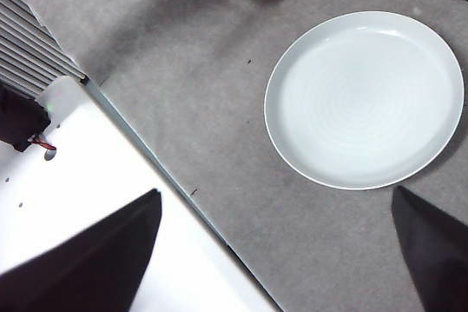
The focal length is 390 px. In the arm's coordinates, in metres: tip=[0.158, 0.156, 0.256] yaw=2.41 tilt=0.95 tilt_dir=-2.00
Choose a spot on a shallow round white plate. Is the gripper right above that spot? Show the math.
Shallow round white plate: pixel (363, 100)
Spot straight below the gripper: (386, 280)
Offset right in the picture: about 0.001 m
Offset up in the picture: about 0.158 m
Picture right, in the arm's axes = (cos(yaw), sin(yaw)) = (cos(2.41), sin(2.41)) = (-0.744, 0.668)
Picture up, in the arm's axes = (-sin(yaw), cos(yaw)) = (-0.668, -0.744)
Move = offset right * picture right + offset up * picture up = 0.001 * (-0.744, 0.668) + 0.158 * (-0.668, -0.744) = (-0.106, -0.117) m
Target = tip + move = (0.158, 0.156) + (-0.106, -0.117) = (0.052, 0.039) m
Distance to move = sqrt((-0.106)^2 + (-0.117)^2) = 0.158 m
Lined up (within 0.02 m)? 0.158 >= 0.02, so no
